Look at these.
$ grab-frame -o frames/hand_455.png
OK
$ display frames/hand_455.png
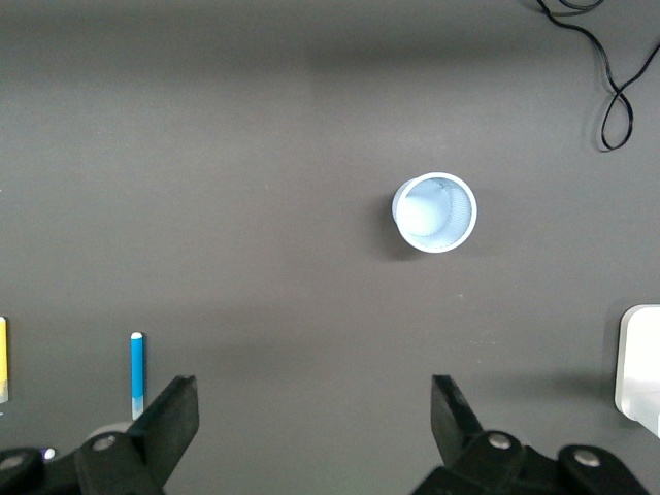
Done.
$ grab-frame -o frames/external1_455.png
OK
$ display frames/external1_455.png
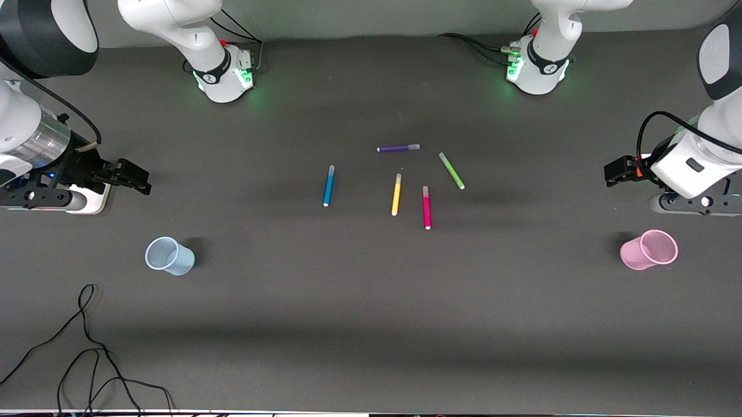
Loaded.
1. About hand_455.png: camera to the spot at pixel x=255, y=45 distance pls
52.3 cm
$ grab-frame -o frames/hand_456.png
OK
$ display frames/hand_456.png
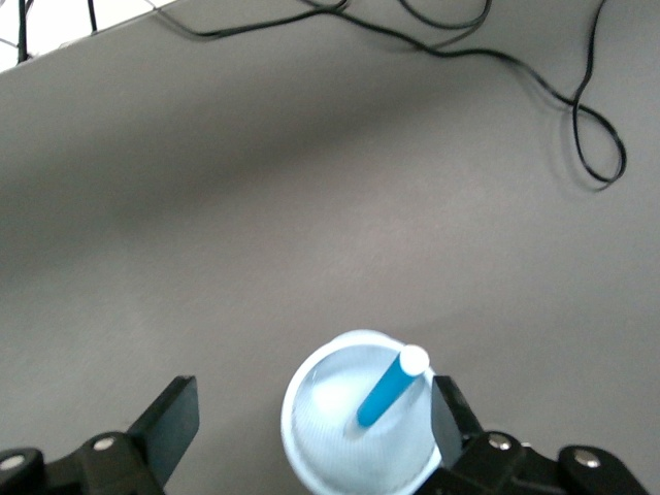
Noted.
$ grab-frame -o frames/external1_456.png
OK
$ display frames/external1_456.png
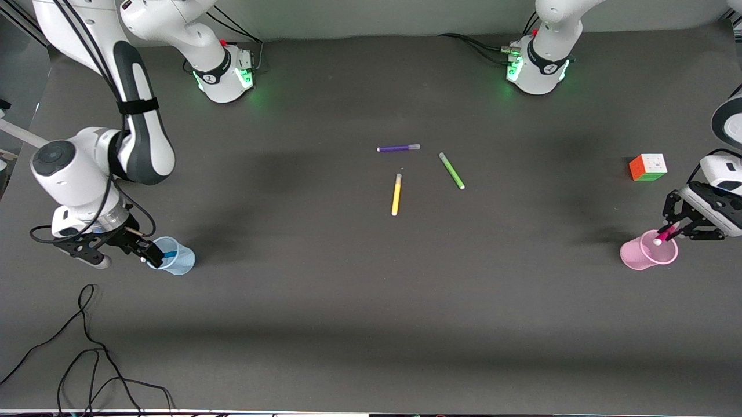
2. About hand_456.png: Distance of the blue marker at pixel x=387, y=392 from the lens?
22.1 cm
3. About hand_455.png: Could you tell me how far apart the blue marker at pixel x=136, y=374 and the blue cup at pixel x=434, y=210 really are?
48.9 cm
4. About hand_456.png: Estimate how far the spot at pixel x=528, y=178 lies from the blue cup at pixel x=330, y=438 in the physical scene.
26.0 cm
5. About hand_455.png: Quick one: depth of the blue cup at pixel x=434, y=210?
53.3 cm
